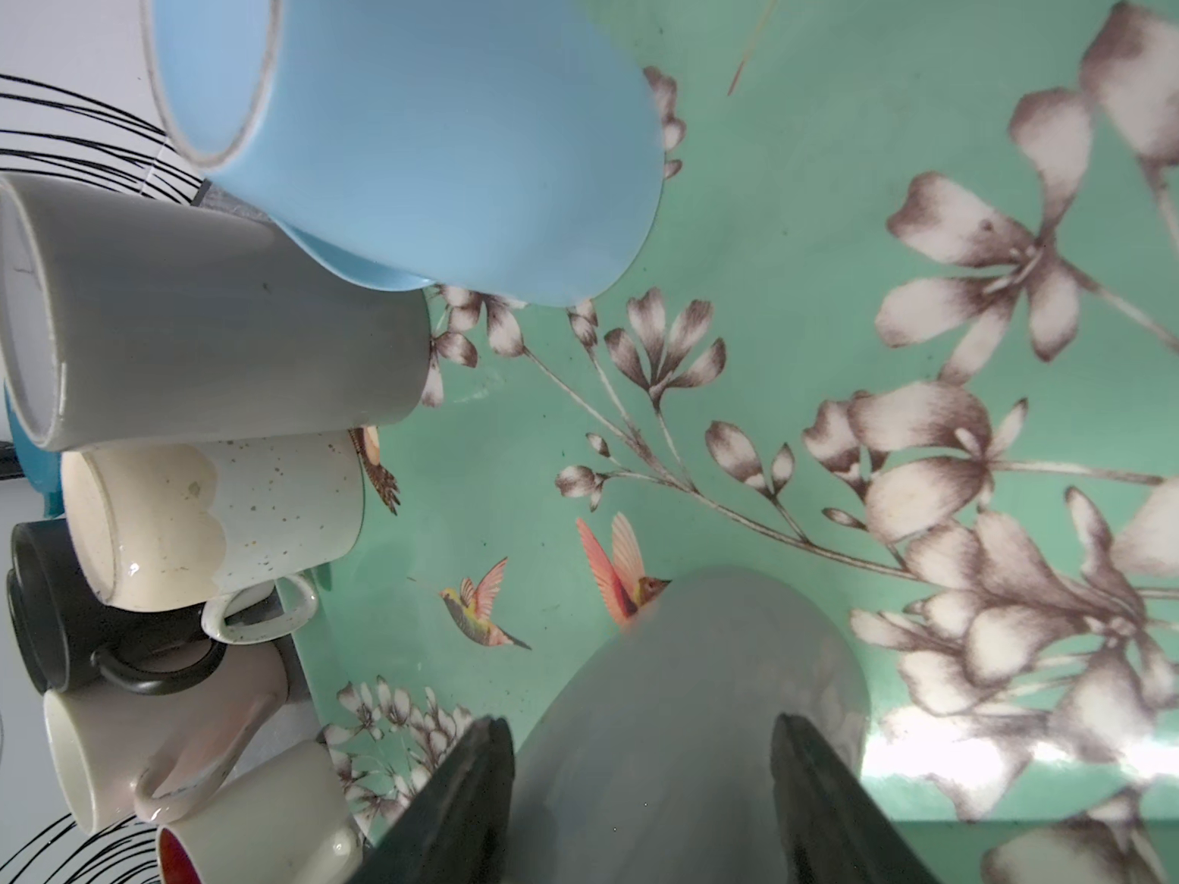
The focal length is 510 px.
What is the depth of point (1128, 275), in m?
0.111
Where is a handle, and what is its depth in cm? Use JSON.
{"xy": [277, 627], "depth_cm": 28.4}
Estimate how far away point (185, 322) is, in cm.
15.6
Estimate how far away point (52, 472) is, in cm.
31.4
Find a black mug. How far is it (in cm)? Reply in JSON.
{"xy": [79, 639], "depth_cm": 26.0}
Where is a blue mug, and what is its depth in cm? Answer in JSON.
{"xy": [439, 137], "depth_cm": 10.1}
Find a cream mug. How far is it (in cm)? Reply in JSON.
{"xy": [201, 519], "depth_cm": 21.4}
